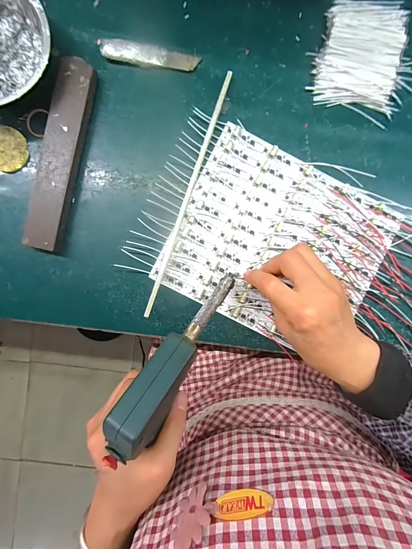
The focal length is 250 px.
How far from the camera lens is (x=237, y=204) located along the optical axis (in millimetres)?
289

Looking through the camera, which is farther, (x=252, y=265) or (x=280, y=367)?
(x=280, y=367)

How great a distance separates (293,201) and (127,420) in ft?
0.873

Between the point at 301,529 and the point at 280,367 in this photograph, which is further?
the point at 280,367

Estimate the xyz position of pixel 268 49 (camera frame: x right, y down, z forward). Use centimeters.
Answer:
(7.1, -25.6, 28.8)

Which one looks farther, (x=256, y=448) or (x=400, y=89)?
(x=400, y=89)

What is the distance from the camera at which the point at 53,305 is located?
11.48 inches

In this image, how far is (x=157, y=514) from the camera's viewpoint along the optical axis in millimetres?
218

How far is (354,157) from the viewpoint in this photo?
0.294m

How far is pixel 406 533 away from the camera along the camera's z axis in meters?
0.154

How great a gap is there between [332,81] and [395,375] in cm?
31.5

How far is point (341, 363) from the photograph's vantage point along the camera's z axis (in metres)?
0.232

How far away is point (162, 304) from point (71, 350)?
1092 millimetres

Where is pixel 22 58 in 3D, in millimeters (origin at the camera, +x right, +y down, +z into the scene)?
(-193, -228, 268)

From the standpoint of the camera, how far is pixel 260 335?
294 millimetres

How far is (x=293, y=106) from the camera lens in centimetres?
29.0

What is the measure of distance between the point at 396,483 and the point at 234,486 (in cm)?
12.1

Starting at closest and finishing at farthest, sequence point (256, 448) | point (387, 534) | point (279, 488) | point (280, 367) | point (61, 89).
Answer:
1. point (387, 534)
2. point (279, 488)
3. point (256, 448)
4. point (61, 89)
5. point (280, 367)

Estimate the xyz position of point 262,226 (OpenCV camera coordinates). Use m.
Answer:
(0.065, -0.055, 0.291)

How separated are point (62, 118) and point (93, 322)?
8.70 inches

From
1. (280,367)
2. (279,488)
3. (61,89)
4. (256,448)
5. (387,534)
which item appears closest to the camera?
(387,534)

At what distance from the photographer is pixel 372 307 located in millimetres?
295

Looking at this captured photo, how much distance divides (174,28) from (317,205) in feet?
0.825
